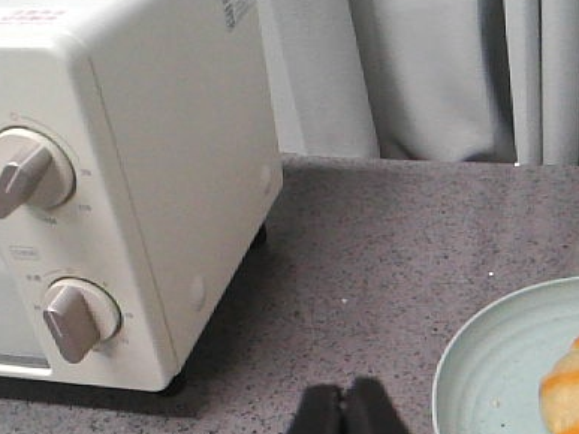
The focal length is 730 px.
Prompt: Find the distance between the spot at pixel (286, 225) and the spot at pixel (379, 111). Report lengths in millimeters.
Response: approximately 137 millimeters

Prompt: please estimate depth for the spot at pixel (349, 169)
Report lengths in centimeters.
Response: approximately 59.7 centimeters

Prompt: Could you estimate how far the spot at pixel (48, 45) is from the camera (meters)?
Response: approximately 0.283 meters

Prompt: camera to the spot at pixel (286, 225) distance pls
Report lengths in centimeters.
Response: approximately 53.8 centimeters

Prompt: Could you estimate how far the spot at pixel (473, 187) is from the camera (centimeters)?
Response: approximately 54.8 centimeters

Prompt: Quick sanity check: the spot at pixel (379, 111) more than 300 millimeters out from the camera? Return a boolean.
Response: true

